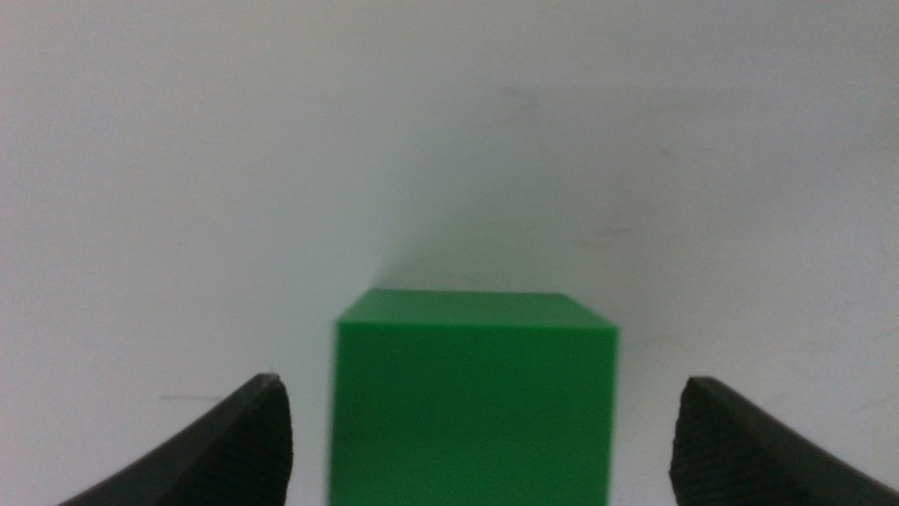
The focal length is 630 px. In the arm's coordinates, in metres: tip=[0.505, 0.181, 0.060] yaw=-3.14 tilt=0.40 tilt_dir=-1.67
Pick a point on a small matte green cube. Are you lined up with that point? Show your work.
Small matte green cube: at (475, 378)
Where the gripper would land: (479, 427)
Gap right in the image: about -0.001 m
Gap up in the image: about 0.010 m
Image right, in the arm's axes = (cos(yaw), sin(yaw)) = (cos(-3.14), sin(-3.14)) = (-1.000, -0.002)
Image up, in the arm's axes = (-sin(yaw), cos(yaw)) = (0.002, -1.000)
Move = gap right * image right + gap up * image up = -0.001 * (-1.000, -0.002) + 0.010 * (0.002, -1.000) = (0.001, -0.010) m
New position = tip + move = (0.505, 0.181) + (0.001, -0.010) = (0.506, 0.171) m
Distance to move = sqrt(0.001^2 + (-0.010)^2) = 0.010 m
Lined up (within 0.02 m)? 0.010 < 0.02, so yes
